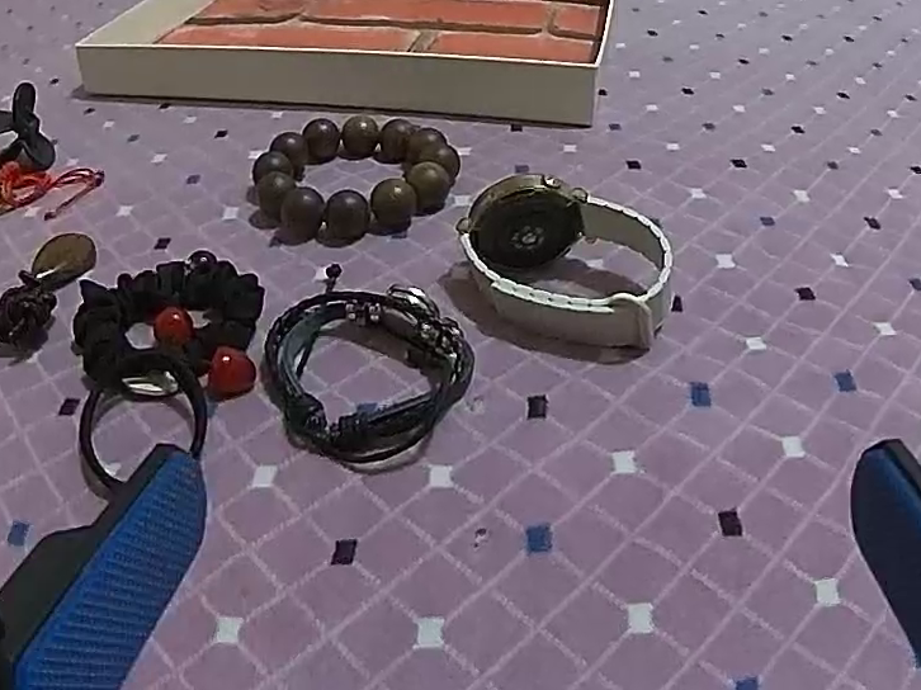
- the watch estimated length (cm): 8.3
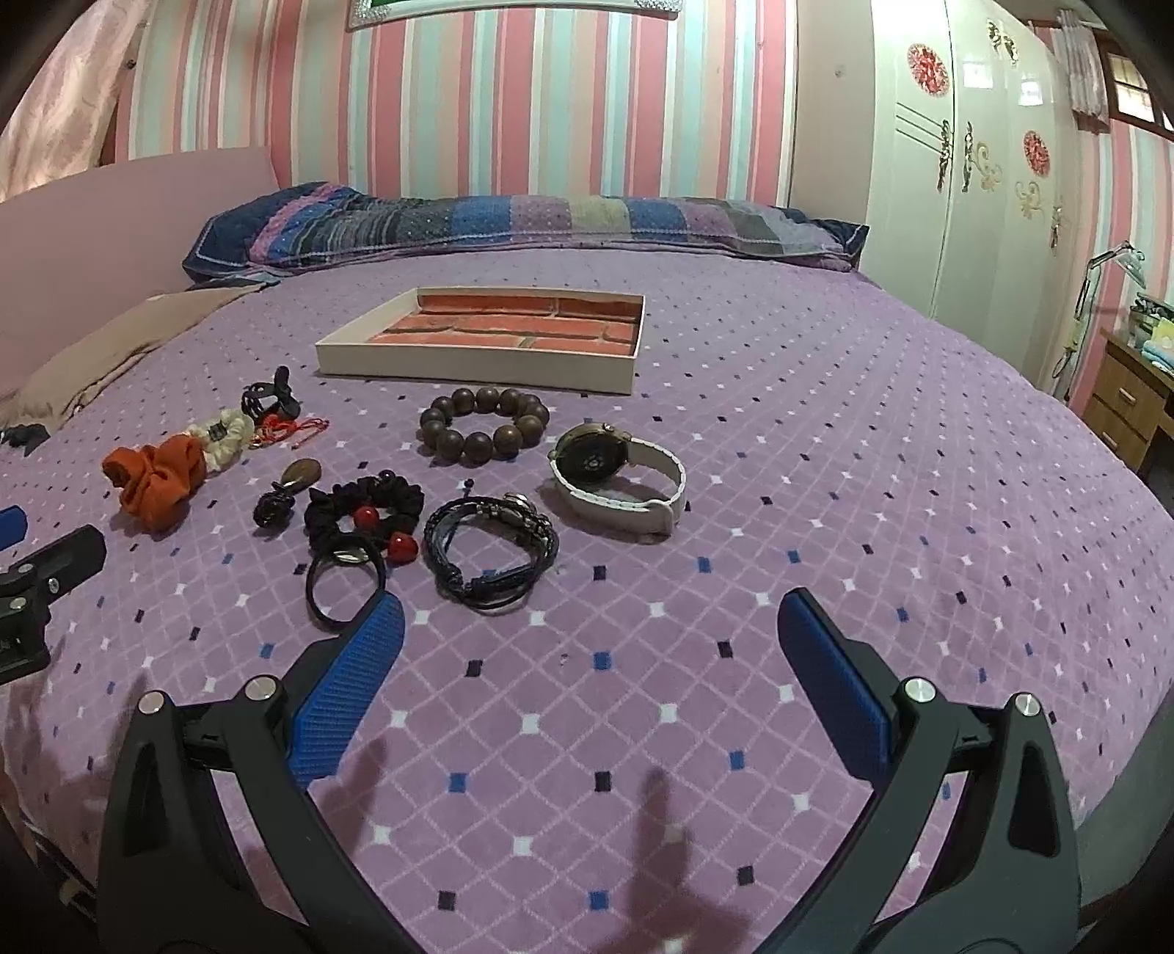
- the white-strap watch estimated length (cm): 8.3
